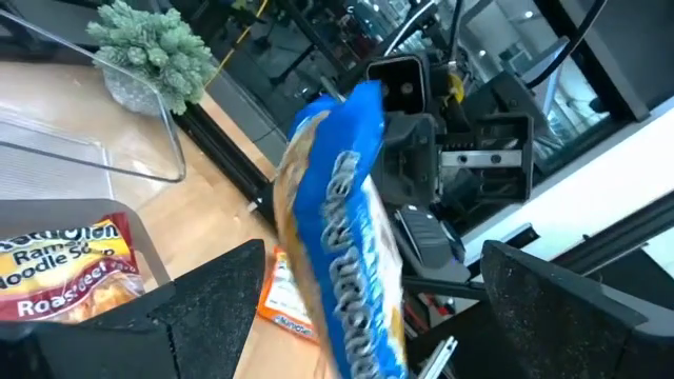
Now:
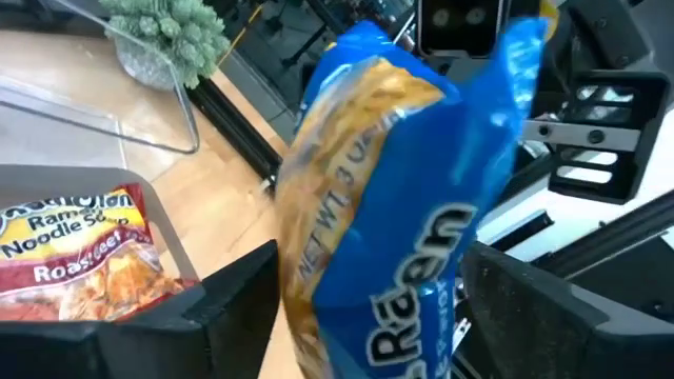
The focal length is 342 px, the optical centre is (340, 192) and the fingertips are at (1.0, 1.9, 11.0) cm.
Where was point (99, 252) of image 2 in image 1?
[84, 283]
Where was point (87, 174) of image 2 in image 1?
[74, 206]
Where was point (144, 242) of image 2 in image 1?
[130, 272]
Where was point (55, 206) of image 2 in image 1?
[41, 240]
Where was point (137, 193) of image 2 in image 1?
[123, 222]
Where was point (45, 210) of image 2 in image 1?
[31, 244]
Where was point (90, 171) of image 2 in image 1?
[76, 202]
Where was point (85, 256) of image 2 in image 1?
[70, 288]
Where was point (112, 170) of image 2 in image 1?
[98, 200]
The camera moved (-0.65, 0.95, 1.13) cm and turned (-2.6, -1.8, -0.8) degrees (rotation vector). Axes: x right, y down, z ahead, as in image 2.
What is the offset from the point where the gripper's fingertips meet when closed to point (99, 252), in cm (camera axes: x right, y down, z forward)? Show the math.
Same point in image 1: (84, 283)
Lens distortion: small, but there's too little parallax to triangulate reliably
Estimated depth ≈ 22.6 cm
Right of the camera ≈ -16.1 cm
Down from the camera ≈ 4.0 cm
From the fingertips = (right, down, depth) - fingertips = (-16.1, 4.0, 22.6) - (1.0, 1.9, 11.0) = (-17.1, 2.1, 11.6) cm
Would the fingertips close on that exact spot? no
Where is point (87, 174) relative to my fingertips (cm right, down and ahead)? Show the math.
Same point in image 1: (74, 206)
Lens distortion: small
Corrected for the turn = (74, 206) rotated by (2.6, 1.8, 0.8) degrees = (91, 187)
Disparity in y = 187 - 174 = 13 px
Pixels from centre = 187 - 192 = -5 px
Depth = (focal length · move down - pixels from centre · move ahead) / disparity = (342 · 0.95 - (-5) · 1.13) / 13 = (324.9 - (-5.65)) / 13 = 330.55 / 13 = 25.4 cm
Right of the camera ≈ -19.0 cm
Down from the camera ≈ -1.4 cm
From the fingertips = (right, down, depth) - fingertips = (-19.0, -1.4, 25.4) - (1.0, 1.9, 11.0) = (-20.0, -3.3, 14.4) cm
Would the fingertips close on that exact spot? no
